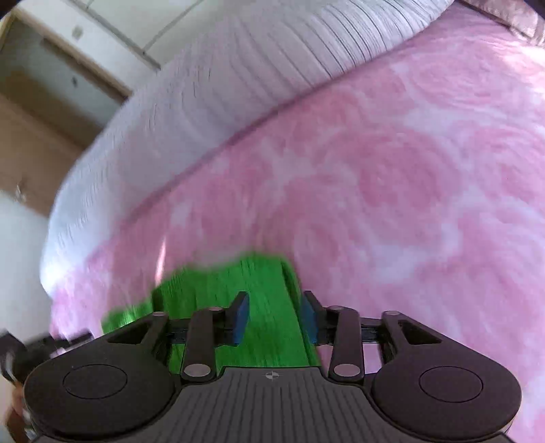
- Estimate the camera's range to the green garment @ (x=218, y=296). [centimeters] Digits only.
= 24.9
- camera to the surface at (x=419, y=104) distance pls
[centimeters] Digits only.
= 19.0
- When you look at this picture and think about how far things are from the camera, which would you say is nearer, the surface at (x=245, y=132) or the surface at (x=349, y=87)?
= surface at (x=349, y=87)
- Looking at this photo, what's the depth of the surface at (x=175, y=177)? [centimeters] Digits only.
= 41.2
